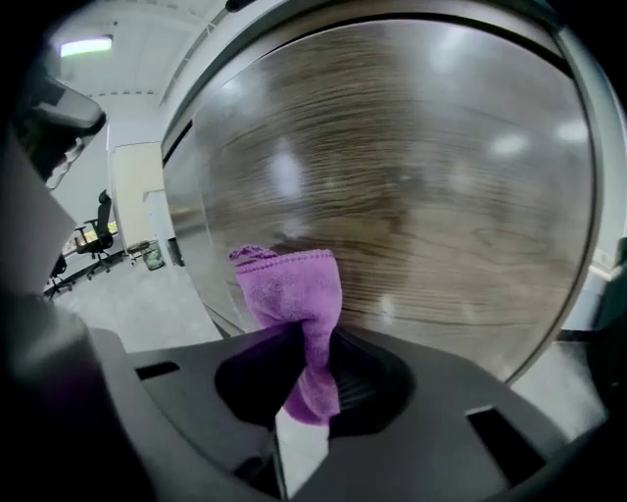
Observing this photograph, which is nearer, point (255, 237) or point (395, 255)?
point (395, 255)

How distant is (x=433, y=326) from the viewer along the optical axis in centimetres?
7.0

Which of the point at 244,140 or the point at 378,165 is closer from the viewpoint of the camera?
the point at 378,165

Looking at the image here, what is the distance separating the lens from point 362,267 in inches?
3.24

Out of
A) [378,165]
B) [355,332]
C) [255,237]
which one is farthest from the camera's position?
[255,237]

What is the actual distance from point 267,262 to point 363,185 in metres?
0.075

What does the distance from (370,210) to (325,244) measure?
33mm

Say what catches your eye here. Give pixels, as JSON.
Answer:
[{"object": "ceiling lamp", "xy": [84, 46]}]

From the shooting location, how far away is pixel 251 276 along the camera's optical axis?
0.322 feet

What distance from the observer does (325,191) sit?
7.7 cm

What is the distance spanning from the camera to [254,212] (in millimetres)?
112

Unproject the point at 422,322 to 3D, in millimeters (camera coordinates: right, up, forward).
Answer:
(65, -43, 73)

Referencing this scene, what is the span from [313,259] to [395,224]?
0.174ft

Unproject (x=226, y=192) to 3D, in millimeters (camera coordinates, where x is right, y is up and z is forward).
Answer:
(-84, 56, 123)

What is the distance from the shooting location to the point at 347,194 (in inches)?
2.84

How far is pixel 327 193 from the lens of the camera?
77 mm

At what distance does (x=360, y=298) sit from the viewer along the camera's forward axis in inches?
3.57
